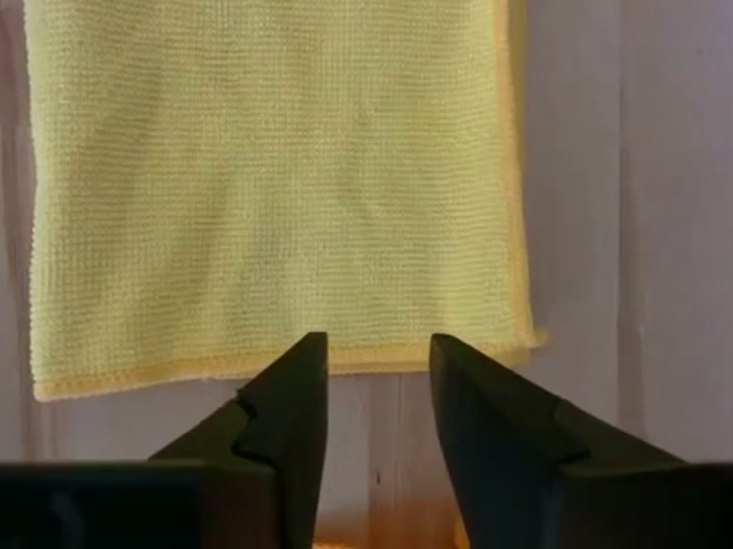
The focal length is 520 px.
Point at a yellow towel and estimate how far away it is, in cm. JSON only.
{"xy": [276, 124], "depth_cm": 15.5}
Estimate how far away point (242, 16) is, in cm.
15.2
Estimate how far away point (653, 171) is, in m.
0.17
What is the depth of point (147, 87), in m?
0.15
